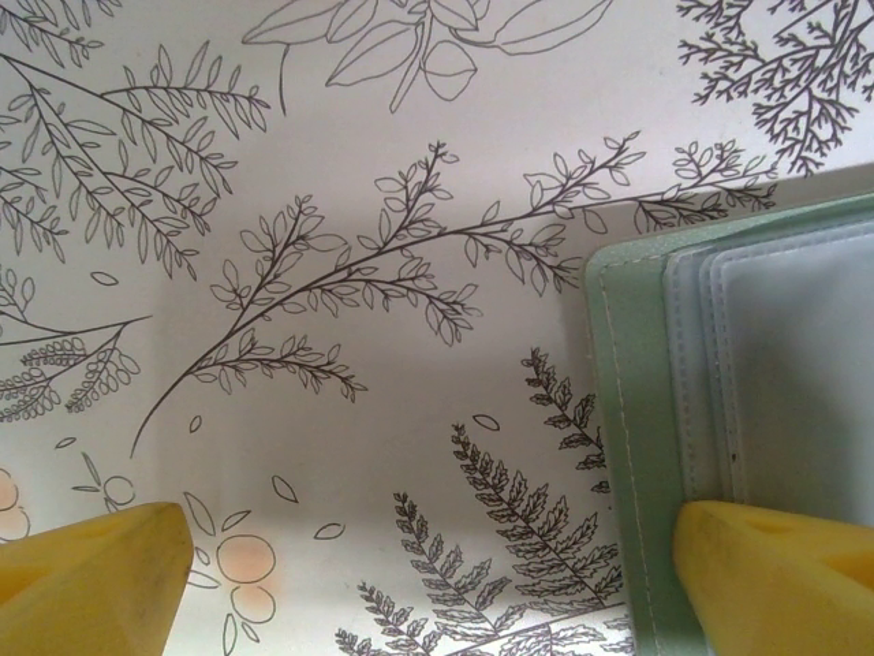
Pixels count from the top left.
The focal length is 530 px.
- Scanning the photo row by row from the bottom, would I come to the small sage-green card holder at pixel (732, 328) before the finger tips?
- No.
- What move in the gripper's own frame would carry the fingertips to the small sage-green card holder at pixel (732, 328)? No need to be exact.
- About 44 millimeters to the right, 35 millimeters up and 6 millimeters forward.
